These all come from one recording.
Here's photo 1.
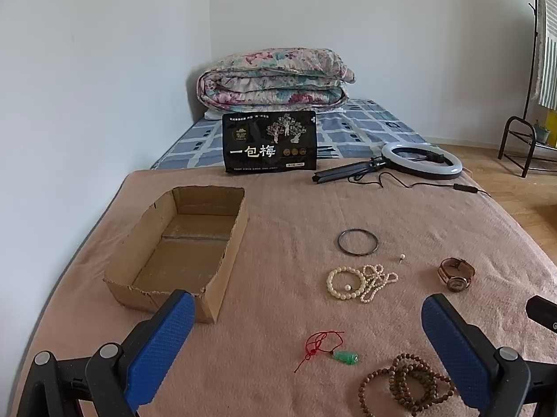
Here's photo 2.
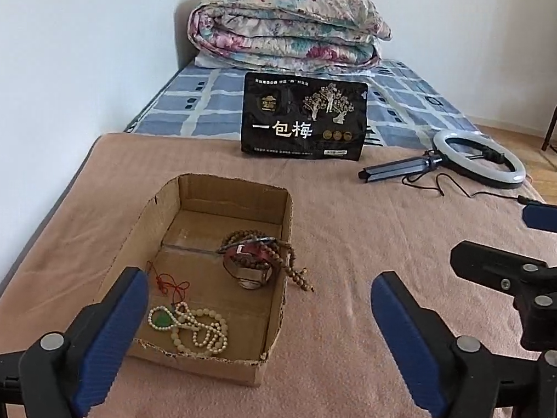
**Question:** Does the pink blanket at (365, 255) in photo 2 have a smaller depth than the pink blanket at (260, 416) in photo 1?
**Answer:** No

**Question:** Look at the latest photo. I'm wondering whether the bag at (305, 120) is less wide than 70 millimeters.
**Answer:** No

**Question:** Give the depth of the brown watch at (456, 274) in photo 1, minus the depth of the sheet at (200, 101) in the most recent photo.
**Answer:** -533 millimeters

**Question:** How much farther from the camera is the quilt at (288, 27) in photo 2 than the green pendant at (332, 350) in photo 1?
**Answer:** 823 millimeters

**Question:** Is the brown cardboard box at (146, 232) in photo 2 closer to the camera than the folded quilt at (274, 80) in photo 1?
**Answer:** Yes

